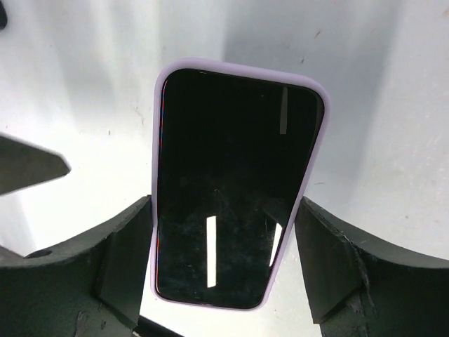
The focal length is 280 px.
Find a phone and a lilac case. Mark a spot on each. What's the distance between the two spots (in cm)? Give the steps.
Phone: pixel (239, 129), depth ≈ 11.9 cm
Lilac case: pixel (187, 63), depth ≈ 10.9 cm
Difference in the image plane ≈ 3.2 cm
Depth difference = 11.9 − 10.9 = 1.0 cm
Distance = √(difference in the image plane² + depth difference²) = √(3.2² + 1.0²) = 3.4 cm
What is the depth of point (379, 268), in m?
0.06
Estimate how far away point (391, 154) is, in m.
0.15
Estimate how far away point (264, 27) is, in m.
0.15
